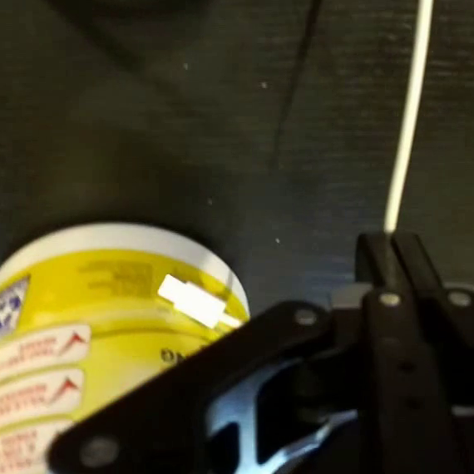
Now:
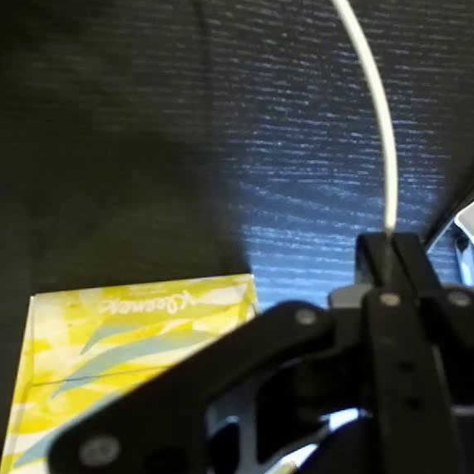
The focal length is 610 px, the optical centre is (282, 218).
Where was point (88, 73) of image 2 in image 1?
out of view
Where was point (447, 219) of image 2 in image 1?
out of view
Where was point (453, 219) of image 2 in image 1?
out of view
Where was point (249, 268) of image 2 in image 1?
out of view
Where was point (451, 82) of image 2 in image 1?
out of view
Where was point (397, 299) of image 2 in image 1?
on the gripper
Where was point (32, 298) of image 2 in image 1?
hidden
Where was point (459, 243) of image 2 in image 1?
out of view
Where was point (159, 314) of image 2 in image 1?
out of view
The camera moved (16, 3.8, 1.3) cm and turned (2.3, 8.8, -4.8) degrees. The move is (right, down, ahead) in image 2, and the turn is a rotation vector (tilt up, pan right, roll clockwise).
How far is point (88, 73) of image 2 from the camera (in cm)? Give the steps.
In image 1: out of view, so can't triangulate
Depth ≈ 24.0 cm
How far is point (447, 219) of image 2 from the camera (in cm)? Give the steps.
In image 1: out of view, so can't triangulate
Depth ≈ 32.6 cm
